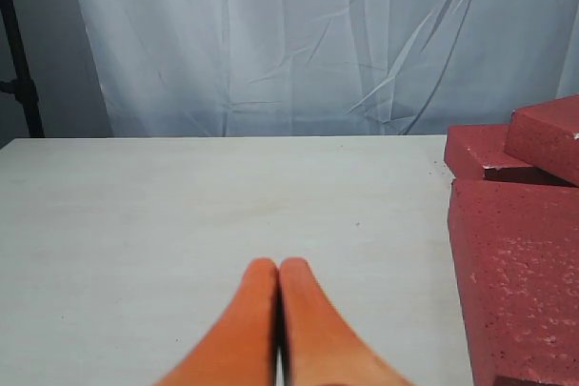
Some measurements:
From the fingertips, the distance to the speckled brick seen at (544, 130) comes to 44.5 centimeters.
